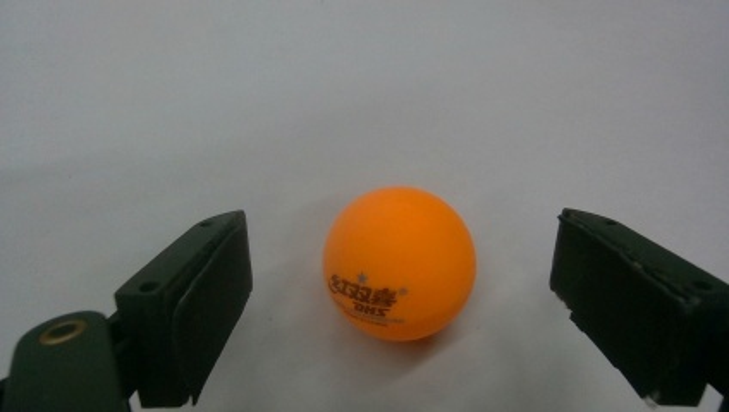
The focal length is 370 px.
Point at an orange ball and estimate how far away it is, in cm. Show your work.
Location: (398, 263)
Opposite edges: (399, 187), (399, 342)
Size in the image = 342 − 187 = 155 px
True size ≈ 3.8 cm
Depth = focal length × true size ÷ size in the image = 370 × 3.8 ÷ 155 = 9.1 cm
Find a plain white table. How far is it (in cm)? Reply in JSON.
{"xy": [361, 95], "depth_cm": 16.4}
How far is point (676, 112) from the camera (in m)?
0.184
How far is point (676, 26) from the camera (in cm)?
23.1
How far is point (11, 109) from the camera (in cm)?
13.6
